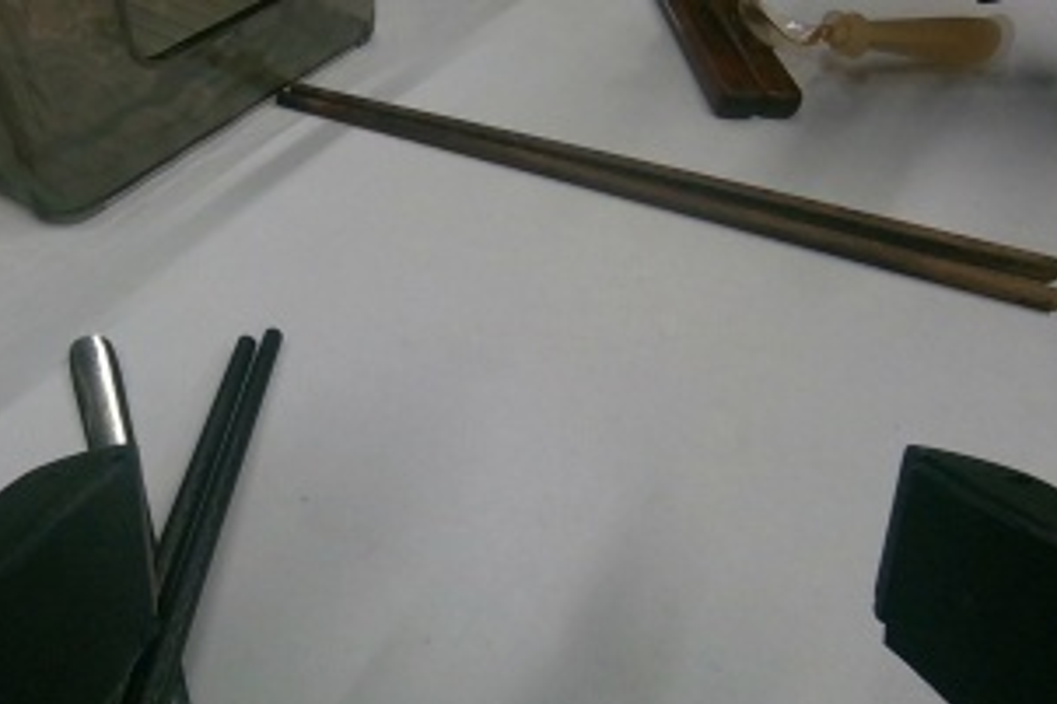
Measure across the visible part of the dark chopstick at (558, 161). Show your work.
True size ≈ 24.6 cm
Edge pixels: (282, 92), (1046, 283)
Apparent size = √((1046 − 282)² + (283 − 92)²) = 788 px
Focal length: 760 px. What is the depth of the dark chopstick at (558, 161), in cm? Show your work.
Distance = focal length × true size ÷ apparent size = 760 × 24.6 ÷ 788 = 23.7 cm
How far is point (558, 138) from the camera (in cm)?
25.3
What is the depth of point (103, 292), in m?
0.19
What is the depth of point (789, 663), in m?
0.15
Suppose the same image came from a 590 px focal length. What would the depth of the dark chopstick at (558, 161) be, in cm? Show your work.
Distance = focal length × true size ÷ apparent size = 590 × 24.6 ÷ 788 = 18.4 cm
